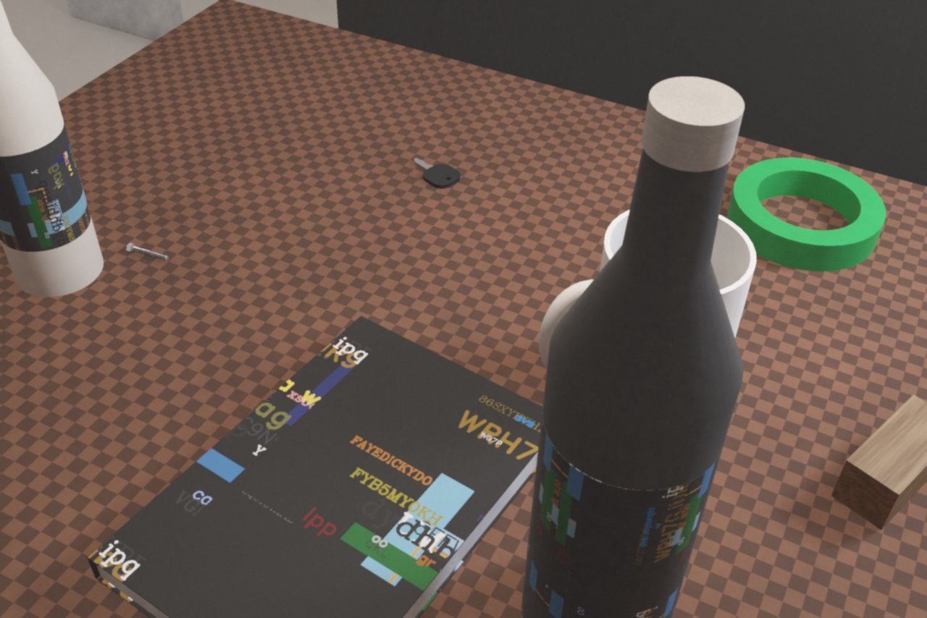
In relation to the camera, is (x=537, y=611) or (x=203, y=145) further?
(x=203, y=145)

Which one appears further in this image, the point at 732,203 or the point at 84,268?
the point at 732,203

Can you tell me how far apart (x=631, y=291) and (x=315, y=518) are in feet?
0.841

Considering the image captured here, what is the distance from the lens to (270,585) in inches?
19.95

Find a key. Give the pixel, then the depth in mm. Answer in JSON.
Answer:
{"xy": [439, 174], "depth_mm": 804}

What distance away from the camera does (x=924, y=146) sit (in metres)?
1.023

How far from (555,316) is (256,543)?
0.203 metres

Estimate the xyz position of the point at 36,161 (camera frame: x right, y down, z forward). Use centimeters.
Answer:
(-26.5, -9.2, 62.6)

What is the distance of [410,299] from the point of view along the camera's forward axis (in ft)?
2.290

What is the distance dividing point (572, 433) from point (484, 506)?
0.168 metres

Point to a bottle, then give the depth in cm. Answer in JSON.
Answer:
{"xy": [640, 383], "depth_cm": 36.4}

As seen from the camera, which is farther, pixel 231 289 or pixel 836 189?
pixel 836 189

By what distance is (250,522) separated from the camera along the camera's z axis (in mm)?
534

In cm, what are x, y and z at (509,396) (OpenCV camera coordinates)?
(2.8, 5.3, 60.5)

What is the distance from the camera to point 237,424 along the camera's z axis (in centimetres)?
58.6

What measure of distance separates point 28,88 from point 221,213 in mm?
189

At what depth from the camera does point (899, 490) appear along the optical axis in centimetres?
54.3

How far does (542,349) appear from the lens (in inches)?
23.01

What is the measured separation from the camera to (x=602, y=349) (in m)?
0.368
